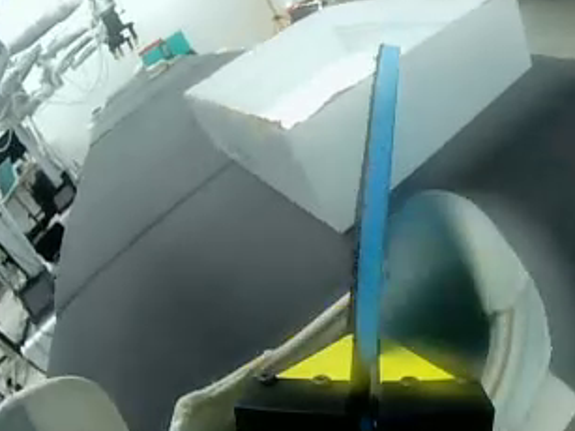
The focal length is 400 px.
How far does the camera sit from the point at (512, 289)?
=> Looks like 10.8 cm.
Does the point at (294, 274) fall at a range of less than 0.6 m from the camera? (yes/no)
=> Yes
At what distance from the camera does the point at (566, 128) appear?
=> About 26.0 cm from the camera.
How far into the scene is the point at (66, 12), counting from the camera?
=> The depth is 121.8 cm.
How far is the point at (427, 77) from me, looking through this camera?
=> Looks like 29.5 cm.
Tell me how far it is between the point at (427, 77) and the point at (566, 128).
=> Best guess: 12.7 cm.
